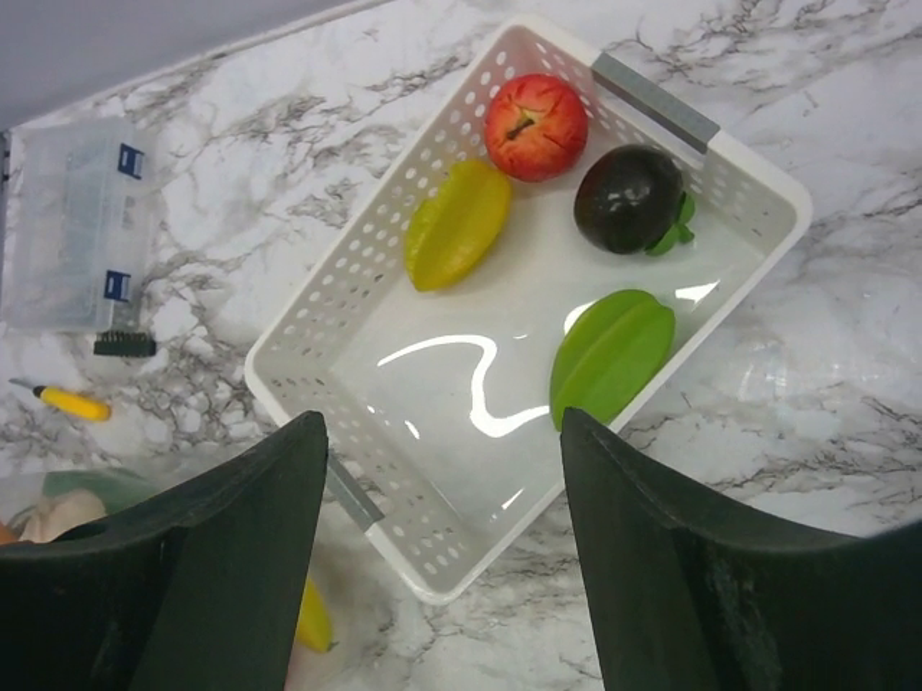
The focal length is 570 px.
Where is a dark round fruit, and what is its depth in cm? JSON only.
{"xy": [631, 199], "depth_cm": 31.7}
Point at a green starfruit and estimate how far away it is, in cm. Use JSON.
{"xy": [611, 356], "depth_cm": 32.6}
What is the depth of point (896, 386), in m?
0.316
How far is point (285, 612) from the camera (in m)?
0.113
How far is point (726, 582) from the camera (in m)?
0.056
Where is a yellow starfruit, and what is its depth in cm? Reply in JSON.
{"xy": [457, 225], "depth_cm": 37.9}
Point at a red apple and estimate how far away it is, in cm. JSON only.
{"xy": [536, 125], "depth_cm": 34.1}
